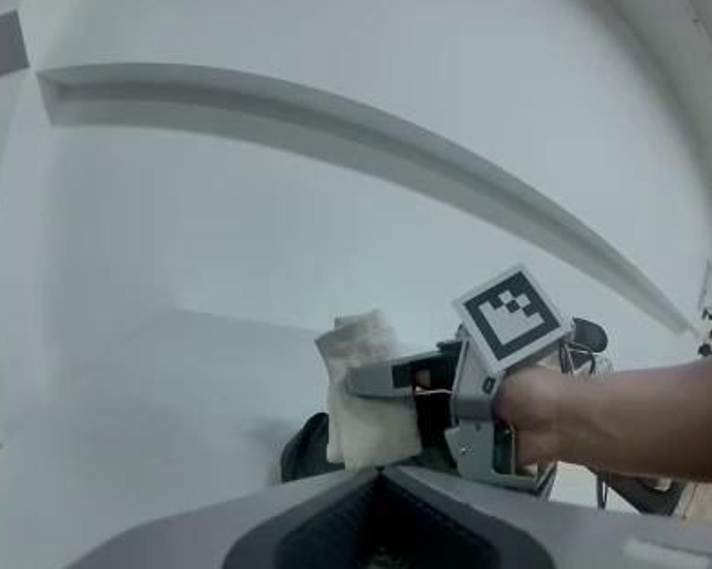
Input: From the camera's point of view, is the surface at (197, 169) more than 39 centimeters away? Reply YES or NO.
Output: YES
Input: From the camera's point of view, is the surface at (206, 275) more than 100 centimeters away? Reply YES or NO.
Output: NO
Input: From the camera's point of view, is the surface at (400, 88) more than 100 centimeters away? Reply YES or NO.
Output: NO
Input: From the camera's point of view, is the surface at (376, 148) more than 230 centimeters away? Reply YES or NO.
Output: NO
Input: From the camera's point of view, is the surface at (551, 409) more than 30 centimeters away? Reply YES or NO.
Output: NO
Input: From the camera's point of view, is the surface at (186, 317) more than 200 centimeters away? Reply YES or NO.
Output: NO
